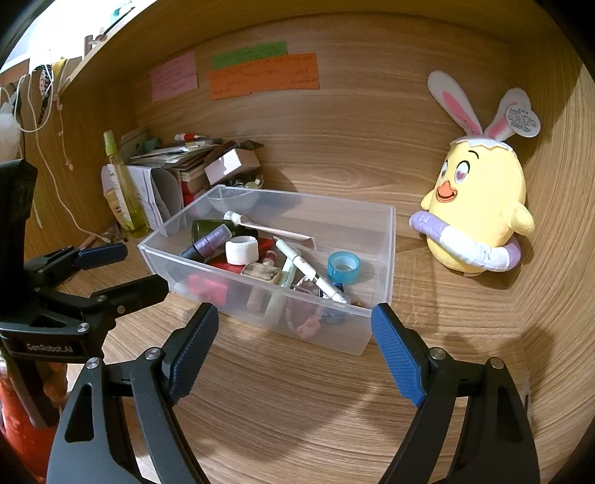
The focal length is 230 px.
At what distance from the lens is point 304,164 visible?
1.261 feet

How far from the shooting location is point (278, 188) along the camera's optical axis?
428 millimetres

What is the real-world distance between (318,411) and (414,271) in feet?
0.681

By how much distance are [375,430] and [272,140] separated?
1.402 feet

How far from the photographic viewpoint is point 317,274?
0.239m

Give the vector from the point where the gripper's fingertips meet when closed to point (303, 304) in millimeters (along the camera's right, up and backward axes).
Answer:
(6, -4, -33)

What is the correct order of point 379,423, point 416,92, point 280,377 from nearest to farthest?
point 379,423, point 280,377, point 416,92

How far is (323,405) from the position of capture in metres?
0.154

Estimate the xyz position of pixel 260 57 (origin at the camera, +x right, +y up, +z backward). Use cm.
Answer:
(-5.5, 31.7, -28.5)

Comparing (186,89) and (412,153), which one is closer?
(412,153)

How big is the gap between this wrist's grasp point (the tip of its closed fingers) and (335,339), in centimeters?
7.6

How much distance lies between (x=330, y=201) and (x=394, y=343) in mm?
219

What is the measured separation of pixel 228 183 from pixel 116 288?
0.305m

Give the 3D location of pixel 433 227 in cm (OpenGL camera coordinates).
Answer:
(15.4, 2.2, -21.9)

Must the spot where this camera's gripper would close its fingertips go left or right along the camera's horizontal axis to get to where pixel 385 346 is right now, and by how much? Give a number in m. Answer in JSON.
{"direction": "right", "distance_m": 0.040}

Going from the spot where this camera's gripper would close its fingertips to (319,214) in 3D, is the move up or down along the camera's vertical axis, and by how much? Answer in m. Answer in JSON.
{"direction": "up", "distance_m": 0.080}

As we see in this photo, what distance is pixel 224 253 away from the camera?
0.911 ft

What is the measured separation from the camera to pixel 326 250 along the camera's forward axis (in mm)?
313

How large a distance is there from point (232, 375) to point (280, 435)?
7.1 centimetres

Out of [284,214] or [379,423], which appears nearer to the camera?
[379,423]

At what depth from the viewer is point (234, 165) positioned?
1.137 feet

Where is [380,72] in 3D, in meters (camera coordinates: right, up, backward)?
(0.129, 0.258, -0.248)

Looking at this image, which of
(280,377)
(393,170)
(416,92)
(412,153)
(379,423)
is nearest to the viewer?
(379,423)

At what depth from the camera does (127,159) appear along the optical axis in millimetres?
373

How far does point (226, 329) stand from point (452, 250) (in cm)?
25.0

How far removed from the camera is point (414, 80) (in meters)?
0.235

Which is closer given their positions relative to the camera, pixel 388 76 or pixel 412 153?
pixel 388 76
